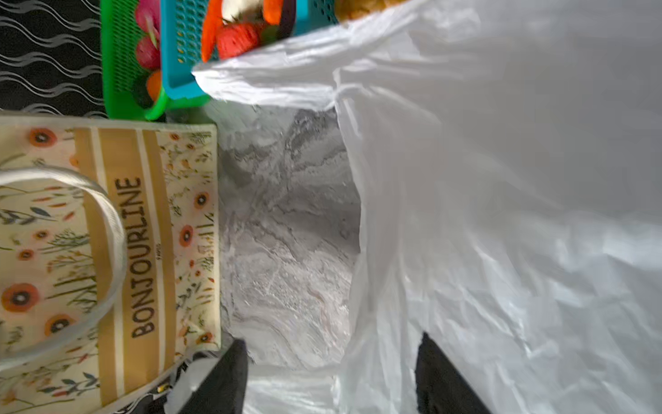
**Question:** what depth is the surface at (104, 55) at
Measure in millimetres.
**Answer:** 552 mm

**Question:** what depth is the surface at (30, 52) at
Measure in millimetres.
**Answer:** 504 mm

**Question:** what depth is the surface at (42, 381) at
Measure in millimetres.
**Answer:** 354 mm

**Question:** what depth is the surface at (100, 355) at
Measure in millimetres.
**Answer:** 397 mm

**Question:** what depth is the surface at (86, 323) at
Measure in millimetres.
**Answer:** 337 mm

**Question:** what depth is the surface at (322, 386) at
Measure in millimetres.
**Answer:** 395 mm

